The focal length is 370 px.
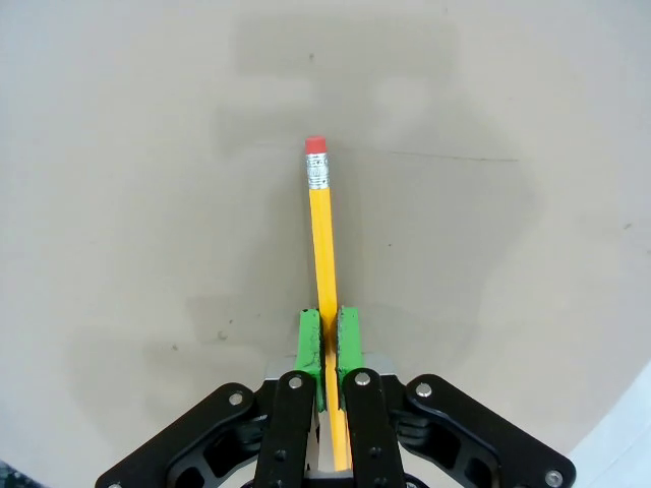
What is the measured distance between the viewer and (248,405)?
0.303 ft

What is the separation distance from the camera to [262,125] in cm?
13.1

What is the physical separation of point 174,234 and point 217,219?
20mm

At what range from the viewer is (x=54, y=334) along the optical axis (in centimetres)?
16.4

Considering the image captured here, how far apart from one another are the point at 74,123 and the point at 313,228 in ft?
0.362

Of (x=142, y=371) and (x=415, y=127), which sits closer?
(x=415, y=127)

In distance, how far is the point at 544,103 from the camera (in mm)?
132

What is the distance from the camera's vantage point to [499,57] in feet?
0.405

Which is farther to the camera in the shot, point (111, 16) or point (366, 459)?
point (111, 16)

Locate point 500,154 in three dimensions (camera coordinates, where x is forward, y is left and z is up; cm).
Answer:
(14.1, -7.4, 4.1)

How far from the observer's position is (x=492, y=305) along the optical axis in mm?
173

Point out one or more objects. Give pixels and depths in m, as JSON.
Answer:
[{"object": "pencil", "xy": [322, 234], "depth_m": 0.133}]

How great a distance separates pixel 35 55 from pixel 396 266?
189mm

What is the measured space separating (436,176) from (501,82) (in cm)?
4.9

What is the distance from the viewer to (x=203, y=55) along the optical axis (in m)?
0.118

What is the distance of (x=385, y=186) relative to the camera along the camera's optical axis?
14.4 cm

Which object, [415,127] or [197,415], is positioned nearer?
[197,415]

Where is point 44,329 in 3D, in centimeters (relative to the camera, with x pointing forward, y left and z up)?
(16.2, 16.0, -4.5)
